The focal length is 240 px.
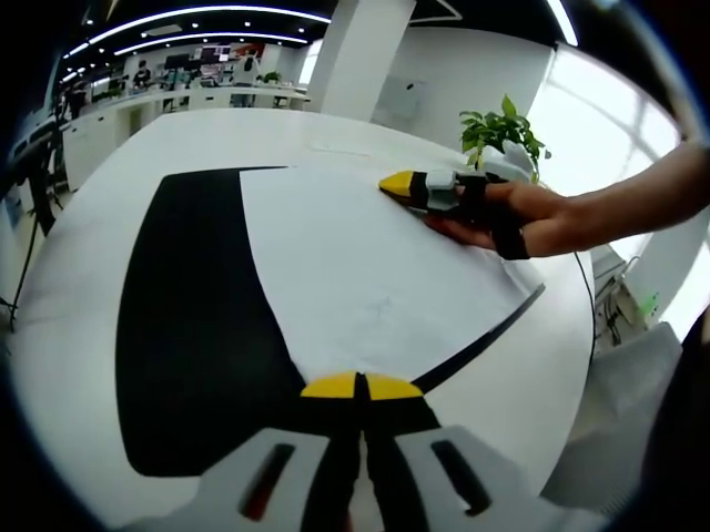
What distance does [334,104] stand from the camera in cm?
229.0

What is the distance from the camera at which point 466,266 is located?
0.229 m

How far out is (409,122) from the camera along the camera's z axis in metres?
2.743

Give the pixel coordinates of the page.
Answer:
[355,278]

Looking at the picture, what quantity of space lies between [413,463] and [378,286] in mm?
137

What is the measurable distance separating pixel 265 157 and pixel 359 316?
0.301 metres

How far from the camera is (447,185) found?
217 mm

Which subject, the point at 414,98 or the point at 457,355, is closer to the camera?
the point at 457,355

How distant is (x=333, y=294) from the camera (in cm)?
16.0

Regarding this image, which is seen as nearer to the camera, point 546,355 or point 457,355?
point 457,355

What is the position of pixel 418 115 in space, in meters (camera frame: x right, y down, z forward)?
(0.819, -2.026, 2.605)

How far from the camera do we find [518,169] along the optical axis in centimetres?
19.8

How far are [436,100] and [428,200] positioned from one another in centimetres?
306.7

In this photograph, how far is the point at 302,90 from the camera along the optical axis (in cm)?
383.2

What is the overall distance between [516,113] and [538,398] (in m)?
1.026

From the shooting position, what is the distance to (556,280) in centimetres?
33.5

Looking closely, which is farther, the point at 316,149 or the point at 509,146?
the point at 316,149

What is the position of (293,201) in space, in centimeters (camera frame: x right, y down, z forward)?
(-6.9, -6.9, 23.6)
